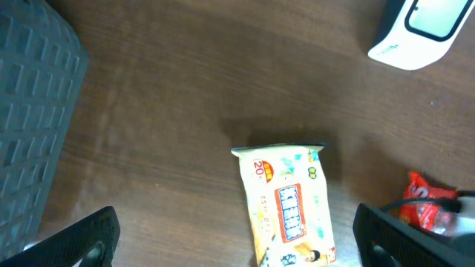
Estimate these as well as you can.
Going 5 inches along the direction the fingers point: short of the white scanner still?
Yes
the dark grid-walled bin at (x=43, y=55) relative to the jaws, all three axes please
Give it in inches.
7.6 inches to the left, 1.5 inches up and 6.9 inches forward from the fingertips.
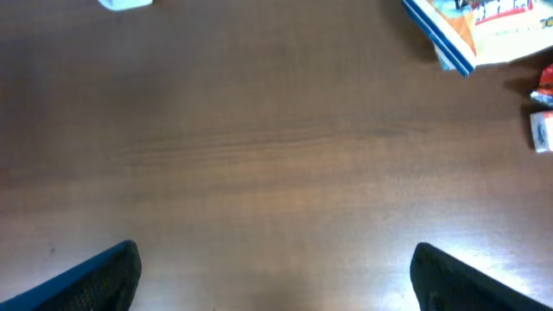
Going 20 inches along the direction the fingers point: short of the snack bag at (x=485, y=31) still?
No
